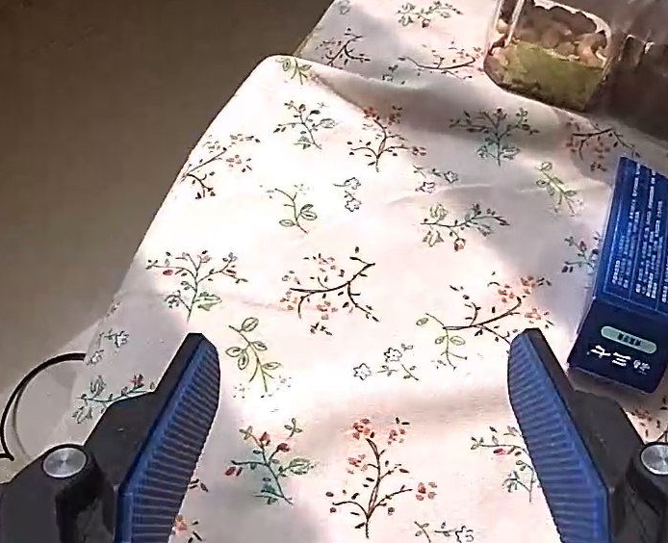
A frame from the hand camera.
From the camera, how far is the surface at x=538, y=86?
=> Depth: 15.3 in.
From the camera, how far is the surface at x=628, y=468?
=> Depth: 3.0 in.
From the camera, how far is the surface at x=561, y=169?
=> Depth: 14.6 in.
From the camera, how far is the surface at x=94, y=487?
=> Depth: 3.0 in.
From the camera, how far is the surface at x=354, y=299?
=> Depth: 12.7 in.
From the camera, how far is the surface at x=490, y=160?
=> Depth: 14.7 in.
